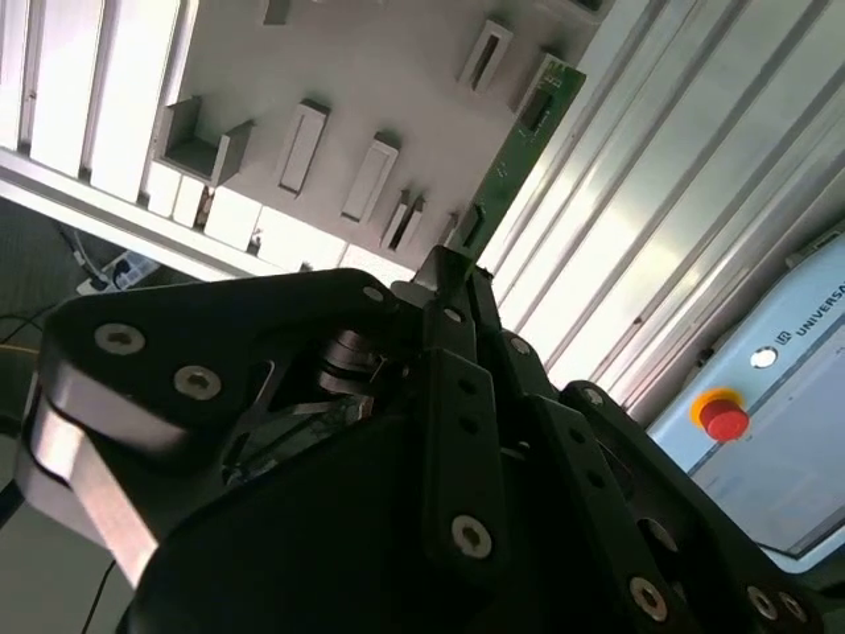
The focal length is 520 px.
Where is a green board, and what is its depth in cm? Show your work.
Location: (556, 91)
Opposite edges: (469, 254), (567, 65)
Size in the image = √((567 − 469)² + (254 − 65)²) = 213 px
Physical size ≈ 6.0 cm
Distance = focal length × physical size / size in the image = 520 × 6.0 / 213 = 14.6 cm
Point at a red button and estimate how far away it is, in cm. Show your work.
Location: (726, 422)
Opposite edges: (707, 404), (740, 436)
Size in the image = √((740 − 707)² + (436 − 404)²) = 46 px
Physical size ≈ 3.2 cm
Distance = focal length × physical size / size in the image = 520 × 3.2 / 46 = 36.2 cm
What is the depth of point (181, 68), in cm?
31.4
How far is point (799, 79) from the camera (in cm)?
30.9
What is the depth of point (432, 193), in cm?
34.2
